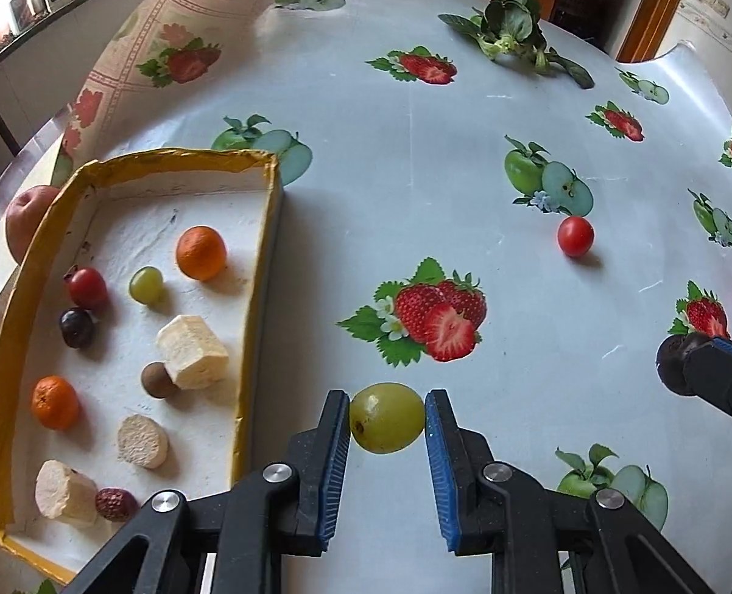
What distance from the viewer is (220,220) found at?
0.265 metres

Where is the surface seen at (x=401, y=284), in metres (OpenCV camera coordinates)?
(0.023, -0.008, 0.247)

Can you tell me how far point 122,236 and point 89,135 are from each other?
149 millimetres

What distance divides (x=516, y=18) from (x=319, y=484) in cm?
51.3

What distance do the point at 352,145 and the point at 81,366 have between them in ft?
0.889

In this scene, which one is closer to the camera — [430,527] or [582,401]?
[430,527]

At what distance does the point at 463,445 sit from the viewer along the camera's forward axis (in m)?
0.090

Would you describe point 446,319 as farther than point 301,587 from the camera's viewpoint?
Yes

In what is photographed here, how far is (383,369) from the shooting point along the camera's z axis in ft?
0.717

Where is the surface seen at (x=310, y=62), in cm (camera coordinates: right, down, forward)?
(-5.9, -23.6, 32.2)

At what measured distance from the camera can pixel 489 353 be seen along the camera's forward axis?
0.224 meters

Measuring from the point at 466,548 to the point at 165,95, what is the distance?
1.397ft

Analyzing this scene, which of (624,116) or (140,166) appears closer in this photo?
(140,166)

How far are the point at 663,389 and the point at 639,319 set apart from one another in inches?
2.32

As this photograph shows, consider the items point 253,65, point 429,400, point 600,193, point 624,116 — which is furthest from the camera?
point 624,116

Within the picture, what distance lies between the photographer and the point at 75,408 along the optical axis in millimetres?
180

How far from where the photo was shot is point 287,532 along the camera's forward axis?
0.218 ft

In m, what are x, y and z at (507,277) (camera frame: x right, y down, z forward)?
(0.100, -0.014, 0.253)

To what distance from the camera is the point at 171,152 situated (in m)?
0.250

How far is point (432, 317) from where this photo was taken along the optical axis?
0.773 ft

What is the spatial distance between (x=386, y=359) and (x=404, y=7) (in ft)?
1.403

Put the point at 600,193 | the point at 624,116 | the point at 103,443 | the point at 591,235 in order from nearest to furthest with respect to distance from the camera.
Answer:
the point at 103,443, the point at 591,235, the point at 600,193, the point at 624,116

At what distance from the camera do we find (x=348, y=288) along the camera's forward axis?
9.62 inches
